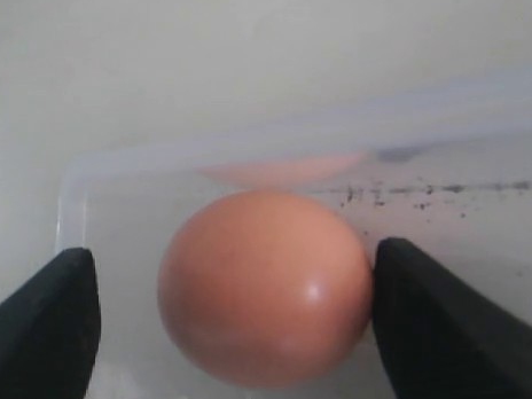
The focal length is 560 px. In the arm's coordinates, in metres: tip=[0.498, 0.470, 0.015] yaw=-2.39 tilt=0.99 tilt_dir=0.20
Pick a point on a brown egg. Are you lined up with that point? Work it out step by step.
Brown egg: at (266, 276)
Spot straight below the gripper: (235, 286)
Gap right in the picture: about 0.016 m
Gap up in the picture: about 0.004 m
Picture right, in the arm's axes = (cos(yaw), sin(yaw)) = (cos(-2.39), sin(-2.39)) = (-0.731, -0.683)
Picture up, in the arm's axes = (-sin(yaw), cos(yaw)) = (0.683, -0.731)
Move = gap right * picture right + gap up * picture up = 0.016 * (-0.731, -0.683) + 0.004 * (0.683, -0.731) = (-0.009, -0.014) m
Target = tip + move = (0.498, 0.470) + (-0.009, -0.014) = (0.489, 0.456) m
Distance to move = sqrt((-0.009)^2 + (-0.014)^2) = 0.017 m
Lined up (within 0.02 m)? 0.017 < 0.02, so yes
